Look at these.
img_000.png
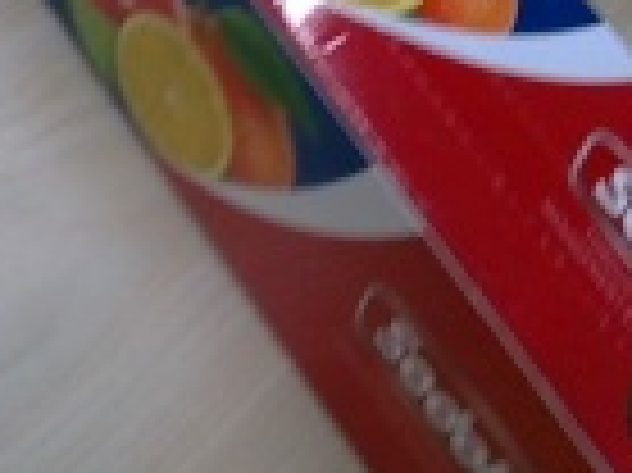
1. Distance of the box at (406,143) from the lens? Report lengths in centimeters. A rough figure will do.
15 centimetres
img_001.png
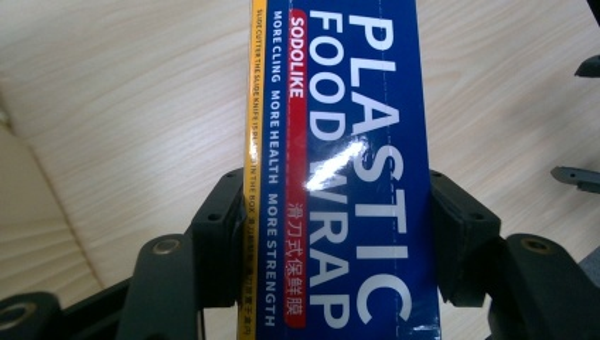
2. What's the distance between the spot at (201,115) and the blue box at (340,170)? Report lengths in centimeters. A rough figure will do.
20 centimetres
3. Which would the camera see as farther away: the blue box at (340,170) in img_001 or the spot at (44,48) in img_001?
The spot at (44,48) in img_001
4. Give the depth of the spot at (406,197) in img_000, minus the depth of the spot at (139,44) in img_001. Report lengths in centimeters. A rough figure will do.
-10 centimetres
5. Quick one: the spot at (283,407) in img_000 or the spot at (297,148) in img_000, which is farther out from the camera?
The spot at (283,407) in img_000
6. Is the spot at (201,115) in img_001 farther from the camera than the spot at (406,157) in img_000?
Yes
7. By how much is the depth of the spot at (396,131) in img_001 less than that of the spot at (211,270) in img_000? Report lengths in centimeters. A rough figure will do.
9 centimetres
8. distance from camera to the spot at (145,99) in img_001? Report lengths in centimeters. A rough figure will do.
25 centimetres
